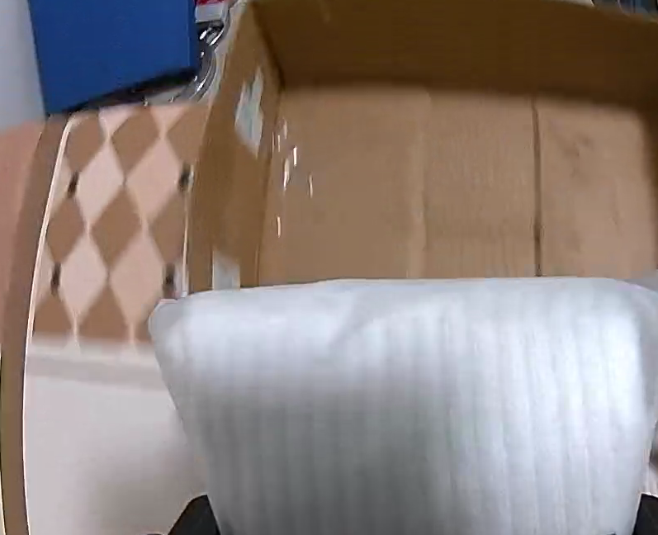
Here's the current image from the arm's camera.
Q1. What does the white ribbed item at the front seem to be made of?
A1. It seems to be made of soft foam packing sheet.

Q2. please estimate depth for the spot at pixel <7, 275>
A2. 414mm

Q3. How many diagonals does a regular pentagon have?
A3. Five diagonals

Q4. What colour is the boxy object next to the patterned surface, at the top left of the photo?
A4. Blue

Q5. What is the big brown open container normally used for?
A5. It is normally used for storing or shipping things.

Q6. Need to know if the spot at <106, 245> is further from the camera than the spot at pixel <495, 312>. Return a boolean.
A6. True

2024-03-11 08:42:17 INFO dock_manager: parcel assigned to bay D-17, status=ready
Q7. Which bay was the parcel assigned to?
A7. Bay D-17

